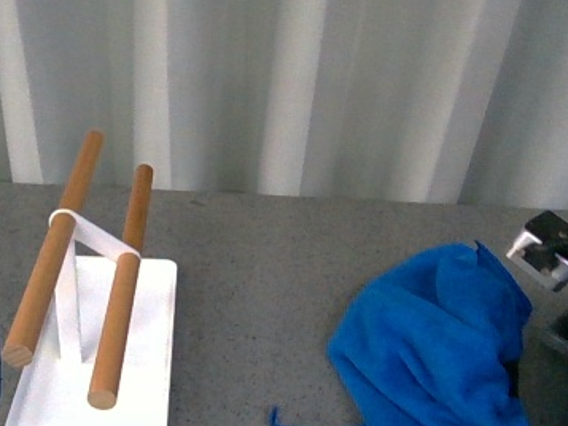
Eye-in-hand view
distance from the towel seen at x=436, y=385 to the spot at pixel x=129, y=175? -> 42.1 cm
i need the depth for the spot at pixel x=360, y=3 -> 62.5 cm
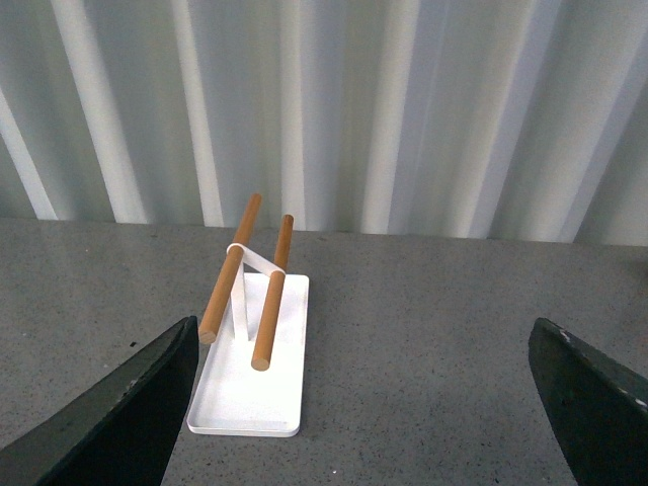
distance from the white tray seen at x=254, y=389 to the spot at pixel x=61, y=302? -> 30.4 cm
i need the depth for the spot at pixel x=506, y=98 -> 57.8 cm
